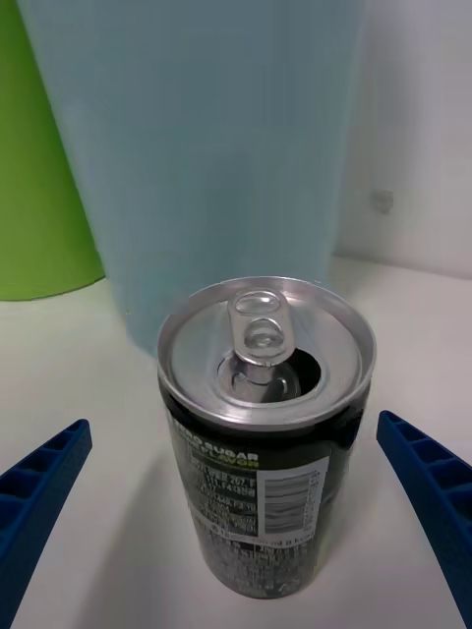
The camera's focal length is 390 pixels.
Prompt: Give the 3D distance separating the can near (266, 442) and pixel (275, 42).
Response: About 134 millimetres.

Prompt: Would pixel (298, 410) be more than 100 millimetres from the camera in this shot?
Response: No.

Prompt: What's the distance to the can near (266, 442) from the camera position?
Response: About 77 millimetres.

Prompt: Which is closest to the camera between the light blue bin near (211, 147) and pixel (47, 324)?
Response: The light blue bin near (211, 147).

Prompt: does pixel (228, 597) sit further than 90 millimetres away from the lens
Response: Yes.

